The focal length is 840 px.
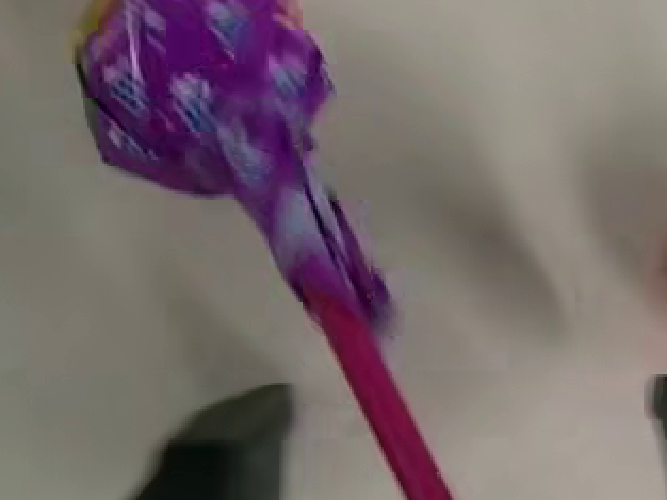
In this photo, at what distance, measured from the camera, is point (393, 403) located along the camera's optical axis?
8.8cm

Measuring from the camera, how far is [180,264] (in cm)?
10.6

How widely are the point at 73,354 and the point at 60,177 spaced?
0.02m

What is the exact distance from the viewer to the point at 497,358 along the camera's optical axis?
0.363ft

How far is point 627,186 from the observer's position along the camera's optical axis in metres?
0.12

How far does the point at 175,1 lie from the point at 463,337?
0.175 feet

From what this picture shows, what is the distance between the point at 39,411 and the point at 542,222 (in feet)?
0.23

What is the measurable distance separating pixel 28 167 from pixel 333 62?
0.131 ft

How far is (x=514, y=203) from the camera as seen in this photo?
116 mm

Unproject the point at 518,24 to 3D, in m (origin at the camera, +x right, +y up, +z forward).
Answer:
(0.026, 0.032, 0.120)

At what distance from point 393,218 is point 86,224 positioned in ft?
0.12

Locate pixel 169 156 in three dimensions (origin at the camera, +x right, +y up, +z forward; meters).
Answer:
(-0.018, 0.010, 0.096)

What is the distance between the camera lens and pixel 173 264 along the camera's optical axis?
0.11m

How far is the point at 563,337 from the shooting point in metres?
0.11

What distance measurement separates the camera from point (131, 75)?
0.303 feet

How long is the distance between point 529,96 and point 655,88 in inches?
0.79

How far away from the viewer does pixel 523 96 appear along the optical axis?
11.8cm

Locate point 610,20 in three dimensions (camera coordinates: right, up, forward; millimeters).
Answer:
(40, 33, 122)
